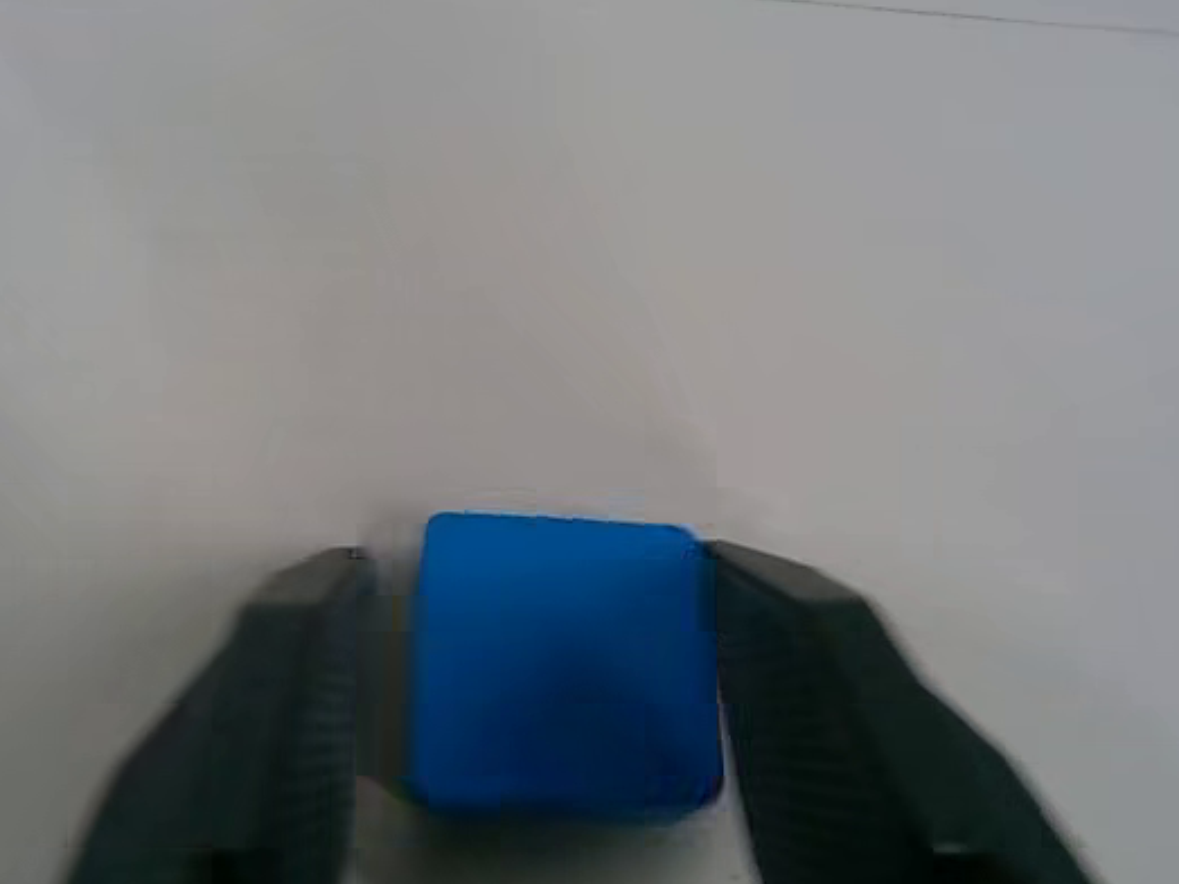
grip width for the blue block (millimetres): 31
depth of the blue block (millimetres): 88
